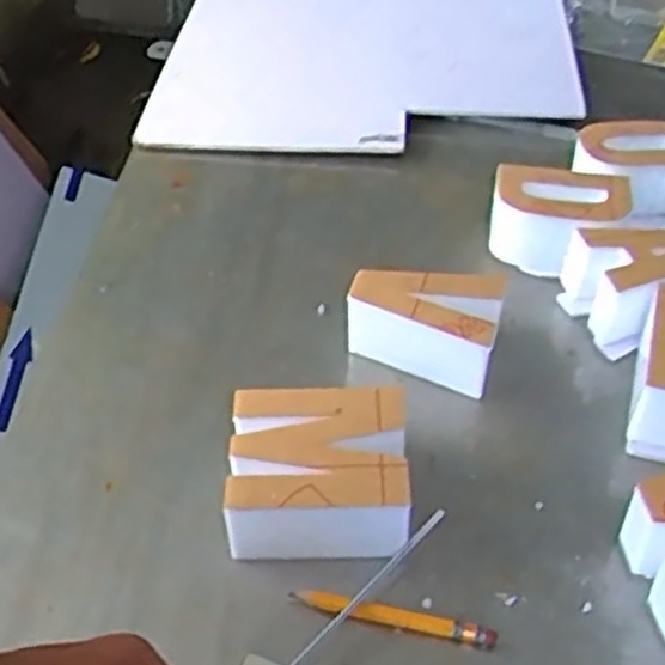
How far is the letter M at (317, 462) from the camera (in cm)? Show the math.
Edge pixels: (224, 486), (411, 486)
Real size parallel to the image plane ~ 9.0 cm
Apparent size = 411 - 224 = 187 px
Focal length ~ 920 px
Depth = focal length * real size / apparent size = 920 * 9.0 / 187 = 44.3 cm
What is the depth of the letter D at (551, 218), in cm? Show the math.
Edge pixels: (490, 213), (629, 213)
Real size parallel to the image plane ~ 9.0 cm
Apparent size = 629 - 490 = 139 px
Depth = focal length * real size / apparent size = 920 * 9.0 / 139 = 59.6 cm
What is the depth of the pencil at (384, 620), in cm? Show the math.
Edge pixels: (290, 594), (497, 640)
Real size parallel to the image plane ~ 9.5 cm
Apparent size = sqrt((497 - 290)**2 + (640 - 594)**2) = 212 px
Depth = focal length * real size / apparent size = 920 * 9.5 / 212 = 41.2 cm
